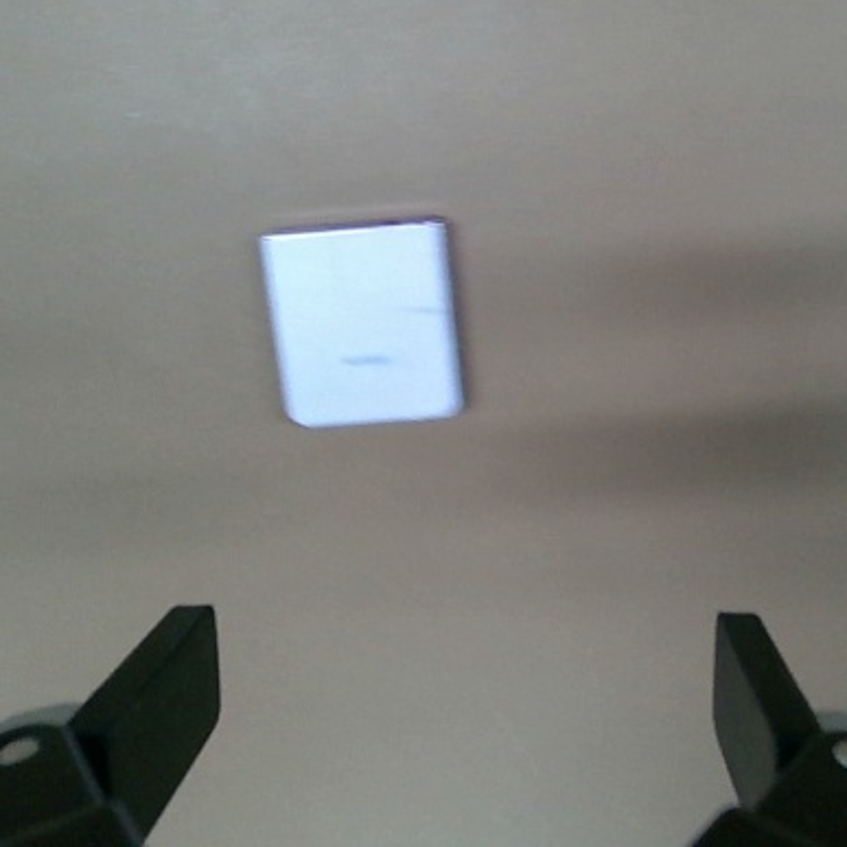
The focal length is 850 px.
The lavender-white phone at column 366, row 322 — how wide is it in reality?
=> 0.08 m
Give me the range from the camera to the lavender-white phone at column 366, row 322.
=> 0.36 m
